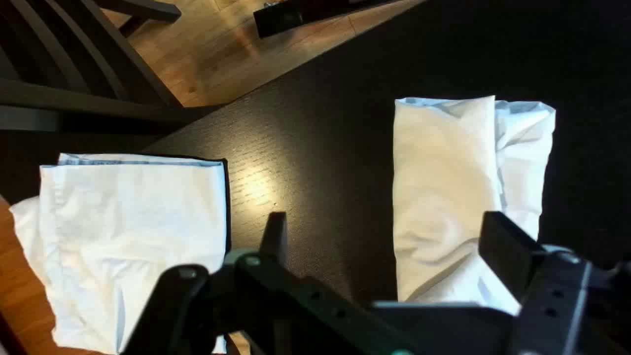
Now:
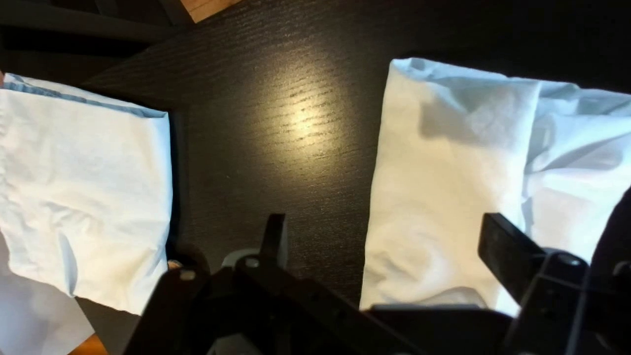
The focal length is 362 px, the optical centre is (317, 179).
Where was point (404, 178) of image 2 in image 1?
[417, 173]
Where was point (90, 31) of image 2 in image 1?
[124, 113]
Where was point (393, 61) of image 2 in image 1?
[396, 100]
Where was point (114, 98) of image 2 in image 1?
[173, 157]
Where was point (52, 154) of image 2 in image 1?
[115, 212]
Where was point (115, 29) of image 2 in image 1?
[137, 111]
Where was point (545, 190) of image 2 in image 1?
[507, 160]
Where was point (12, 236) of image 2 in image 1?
[59, 303]
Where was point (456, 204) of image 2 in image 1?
[457, 181]
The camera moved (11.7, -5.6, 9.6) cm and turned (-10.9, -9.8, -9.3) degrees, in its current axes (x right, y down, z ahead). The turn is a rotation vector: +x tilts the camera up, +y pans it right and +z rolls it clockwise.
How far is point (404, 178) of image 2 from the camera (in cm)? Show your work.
In image 1: (417, 173)
Lens distortion: small
Without the rotation = (417, 173) rotated by (10.9, 9.8, 9.3) degrees = (496, 124)
Parallax in x = 496 - 404 = 92 px
Pixels from centre = 496 - 317 = 179 px
Depth = (focal length * move right - pixels from centre * move ahead) / parallax = (362 * 11.7 - 179 * 9.6) / 92 = (4235.4 - 1718.4) / 92 = 2517 / 92 = 27.4 cm
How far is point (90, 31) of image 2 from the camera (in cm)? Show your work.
In image 1: (124, 113)
Lens distortion: small
Without the rotation = (124, 113) rotated by (10.9, 9.8, 9.3) degrees = (207, 20)
Parallax in x = 207 - 90 = 117 px
Pixels from centre = 207 - 317 = -110 px
Depth = (focal length * move right - pixels from centre * move ahead) / parallax = (362 * 11.7 - (-110) * 9.6) / 117 = (4235.4 - (-1056)) / 117 = 5291.4 / 117 = 45.2 cm
